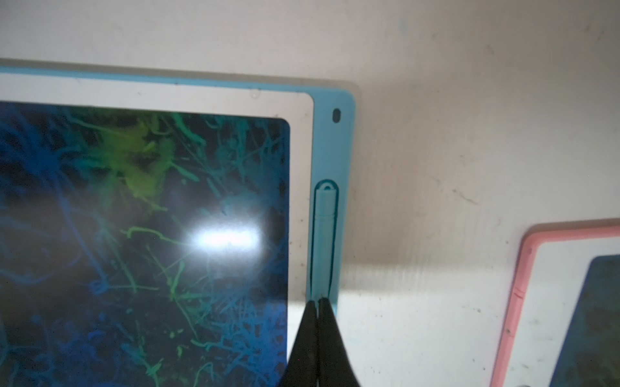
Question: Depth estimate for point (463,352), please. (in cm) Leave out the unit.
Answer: 12.0

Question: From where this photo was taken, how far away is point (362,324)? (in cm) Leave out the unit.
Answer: 11.4

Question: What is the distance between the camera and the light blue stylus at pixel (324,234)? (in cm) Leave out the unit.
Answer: 9.9

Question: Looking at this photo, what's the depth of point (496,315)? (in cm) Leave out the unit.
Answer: 11.3

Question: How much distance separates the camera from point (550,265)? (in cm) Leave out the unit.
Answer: 10.3

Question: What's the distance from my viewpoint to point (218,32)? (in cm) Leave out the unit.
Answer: 7.7

